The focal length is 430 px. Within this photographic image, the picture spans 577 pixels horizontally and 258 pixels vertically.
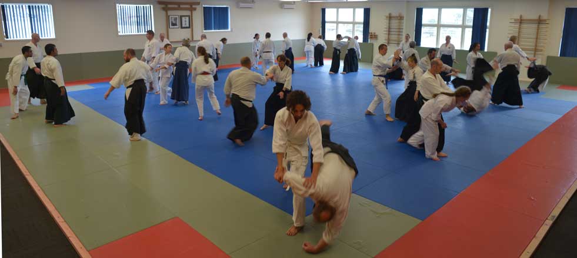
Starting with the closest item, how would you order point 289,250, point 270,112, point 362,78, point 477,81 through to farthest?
point 289,250, point 270,112, point 477,81, point 362,78

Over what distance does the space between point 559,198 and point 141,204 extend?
486 centimetres

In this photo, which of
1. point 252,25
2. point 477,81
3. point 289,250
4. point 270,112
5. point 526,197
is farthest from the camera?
point 252,25

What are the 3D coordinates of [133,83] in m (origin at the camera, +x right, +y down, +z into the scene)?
(-2.50, -0.73, 6.89)

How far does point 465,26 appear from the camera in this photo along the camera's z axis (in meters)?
15.6

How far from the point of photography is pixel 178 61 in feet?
32.9

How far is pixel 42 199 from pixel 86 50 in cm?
1016

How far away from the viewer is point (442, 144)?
6.51 meters

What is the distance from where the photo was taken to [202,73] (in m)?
8.38

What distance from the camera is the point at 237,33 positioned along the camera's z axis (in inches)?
695

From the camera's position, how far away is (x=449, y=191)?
5.21 m

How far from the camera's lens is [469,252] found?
12.8ft

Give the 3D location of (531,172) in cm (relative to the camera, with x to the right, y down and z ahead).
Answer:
(335, 60, 589)

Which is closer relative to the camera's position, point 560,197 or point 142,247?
point 142,247

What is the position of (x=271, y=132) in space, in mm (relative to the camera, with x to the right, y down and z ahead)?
(-311, 59, 7781)

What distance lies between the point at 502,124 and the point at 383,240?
18.4 ft

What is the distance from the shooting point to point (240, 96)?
6.93 metres

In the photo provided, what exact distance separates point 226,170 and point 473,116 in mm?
5870

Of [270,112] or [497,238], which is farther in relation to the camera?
[270,112]

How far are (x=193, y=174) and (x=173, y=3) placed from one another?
11.4 meters

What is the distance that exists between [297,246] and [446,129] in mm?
5093

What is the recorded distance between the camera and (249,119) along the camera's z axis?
276 inches

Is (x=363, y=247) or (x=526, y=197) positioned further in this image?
(x=526, y=197)
